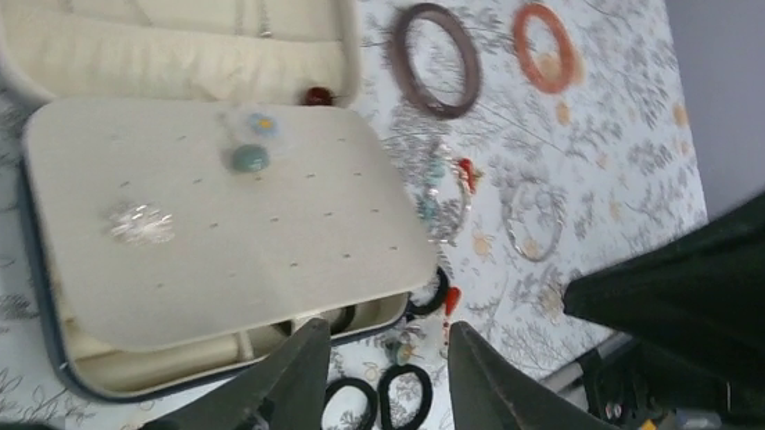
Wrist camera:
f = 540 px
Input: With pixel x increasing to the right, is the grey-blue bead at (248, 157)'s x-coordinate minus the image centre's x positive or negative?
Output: negative
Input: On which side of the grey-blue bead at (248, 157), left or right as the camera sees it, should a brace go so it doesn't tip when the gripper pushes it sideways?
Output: left
